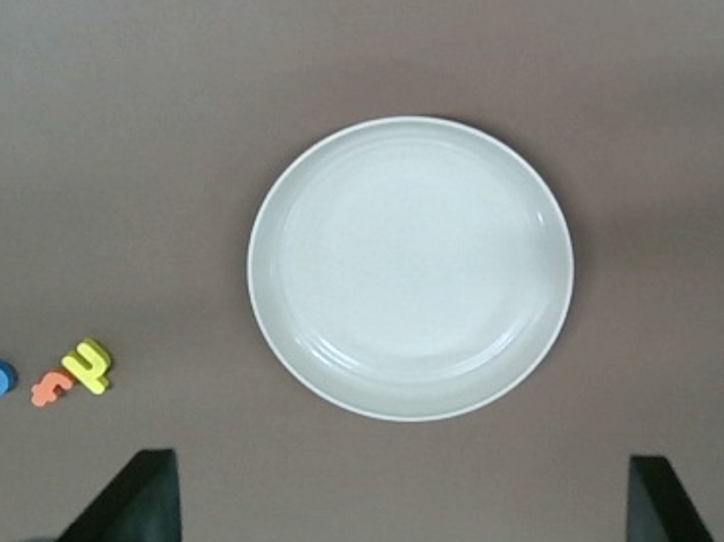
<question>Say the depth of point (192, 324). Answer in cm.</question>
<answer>52.2 cm</answer>
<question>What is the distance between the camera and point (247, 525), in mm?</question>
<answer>576 mm</answer>
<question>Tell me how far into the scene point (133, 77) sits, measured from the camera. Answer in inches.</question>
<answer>18.4 in</answer>
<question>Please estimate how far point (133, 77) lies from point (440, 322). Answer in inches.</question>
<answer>9.5 in</answer>
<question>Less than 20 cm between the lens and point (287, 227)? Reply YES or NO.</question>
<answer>NO</answer>
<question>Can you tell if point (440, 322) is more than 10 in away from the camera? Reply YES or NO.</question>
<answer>YES</answer>
